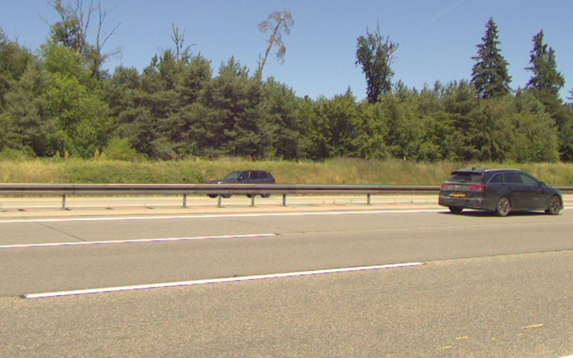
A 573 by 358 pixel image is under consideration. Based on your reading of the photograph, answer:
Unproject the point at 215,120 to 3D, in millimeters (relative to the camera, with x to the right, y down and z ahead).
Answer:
(-7520, -5939, 63836)

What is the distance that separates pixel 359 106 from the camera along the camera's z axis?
74.9 meters

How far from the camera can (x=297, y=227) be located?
1314 centimetres

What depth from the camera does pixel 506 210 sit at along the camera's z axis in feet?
66.6

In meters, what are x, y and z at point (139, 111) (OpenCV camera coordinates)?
(-15.93, -7.04, 64.75)

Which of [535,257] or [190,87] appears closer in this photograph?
[535,257]

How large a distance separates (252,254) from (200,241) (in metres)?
1.39

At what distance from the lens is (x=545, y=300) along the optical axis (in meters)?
7.21

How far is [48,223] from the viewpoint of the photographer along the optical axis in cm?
1195

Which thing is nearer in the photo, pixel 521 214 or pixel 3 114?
pixel 521 214

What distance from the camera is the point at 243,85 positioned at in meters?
64.2

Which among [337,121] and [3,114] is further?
[337,121]

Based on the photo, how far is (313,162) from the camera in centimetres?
5305

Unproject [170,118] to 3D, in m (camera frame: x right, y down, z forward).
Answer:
(-13.21, -6.57, 68.23)

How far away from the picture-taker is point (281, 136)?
2966 inches

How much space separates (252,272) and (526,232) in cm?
817

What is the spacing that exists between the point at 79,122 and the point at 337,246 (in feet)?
163

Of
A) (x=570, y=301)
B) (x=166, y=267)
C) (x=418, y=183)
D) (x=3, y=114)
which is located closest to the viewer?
(x=570, y=301)

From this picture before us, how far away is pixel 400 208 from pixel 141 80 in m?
54.5

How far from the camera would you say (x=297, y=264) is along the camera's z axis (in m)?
8.80

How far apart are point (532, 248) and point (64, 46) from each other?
67071mm

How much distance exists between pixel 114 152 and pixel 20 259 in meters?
37.9

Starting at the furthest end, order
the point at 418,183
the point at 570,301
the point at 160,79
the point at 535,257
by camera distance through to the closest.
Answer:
the point at 160,79, the point at 418,183, the point at 535,257, the point at 570,301
